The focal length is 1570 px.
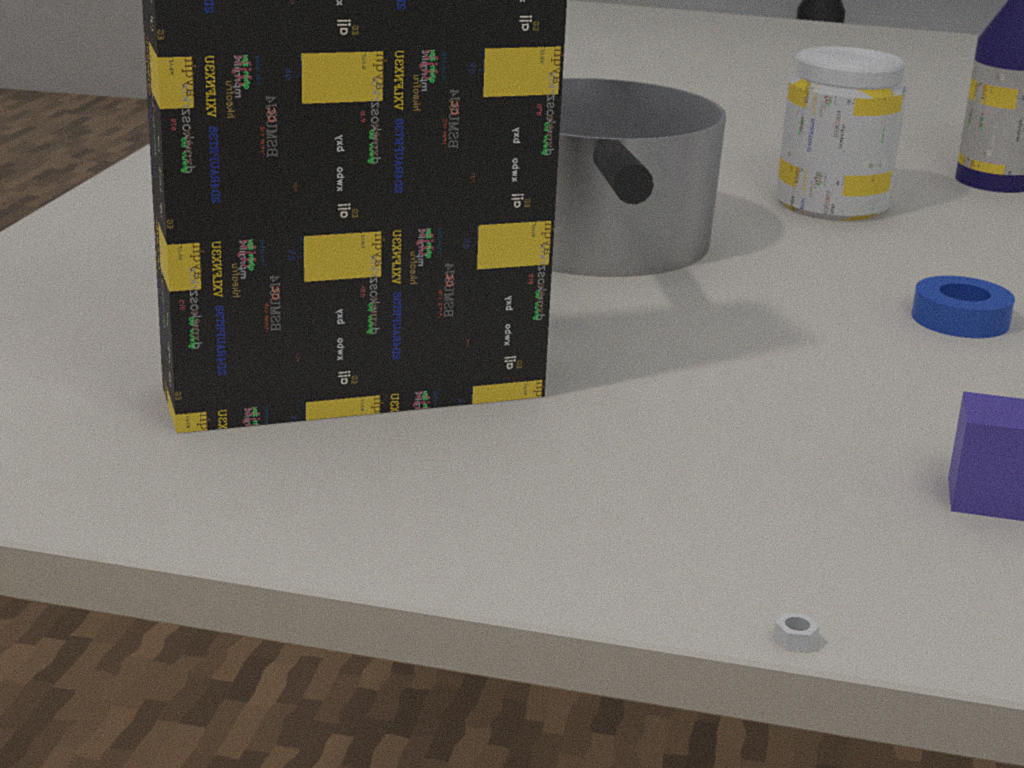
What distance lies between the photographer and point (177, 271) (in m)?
0.772

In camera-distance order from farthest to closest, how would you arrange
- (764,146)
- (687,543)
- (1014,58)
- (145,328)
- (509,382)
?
(764,146) > (1014,58) > (145,328) > (509,382) > (687,543)

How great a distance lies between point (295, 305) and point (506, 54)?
0.542 feet

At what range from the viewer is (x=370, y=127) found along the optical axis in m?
0.773

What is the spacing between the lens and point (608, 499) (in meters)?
0.762

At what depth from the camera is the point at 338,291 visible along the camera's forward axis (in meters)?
0.803

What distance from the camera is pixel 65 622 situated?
6.769 ft

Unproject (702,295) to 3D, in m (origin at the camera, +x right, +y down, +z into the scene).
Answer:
(0.124, -0.058, 1.025)

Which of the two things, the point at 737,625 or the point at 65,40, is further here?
the point at 65,40

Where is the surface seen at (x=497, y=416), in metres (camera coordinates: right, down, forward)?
(-0.008, 0.017, 0.842)

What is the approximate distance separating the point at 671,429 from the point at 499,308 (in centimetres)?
11.2

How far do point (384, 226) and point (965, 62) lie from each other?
1.120m

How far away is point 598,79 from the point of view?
116.0 centimetres

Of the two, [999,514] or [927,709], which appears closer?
[927,709]

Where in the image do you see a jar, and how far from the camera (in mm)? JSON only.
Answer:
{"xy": [841, 133], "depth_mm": 1151}

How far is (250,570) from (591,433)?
21.8cm

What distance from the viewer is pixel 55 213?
3.676ft

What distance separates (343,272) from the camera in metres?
0.799
